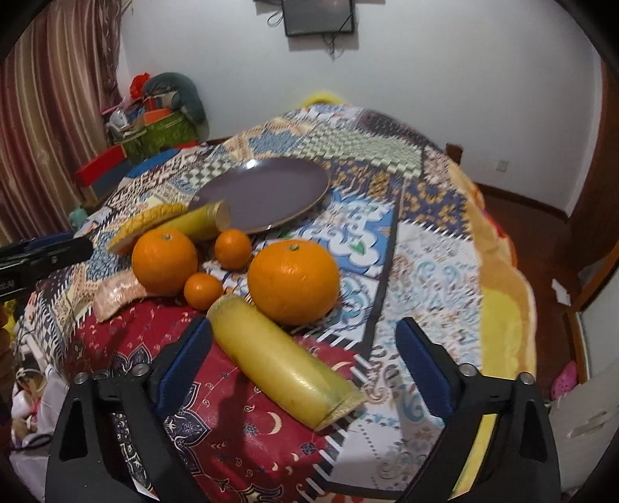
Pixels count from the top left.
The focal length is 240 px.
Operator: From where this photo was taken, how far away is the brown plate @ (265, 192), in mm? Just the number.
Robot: 321
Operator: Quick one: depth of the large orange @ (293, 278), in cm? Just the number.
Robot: 15.0
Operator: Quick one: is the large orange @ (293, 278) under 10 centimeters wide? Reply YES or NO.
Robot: YES
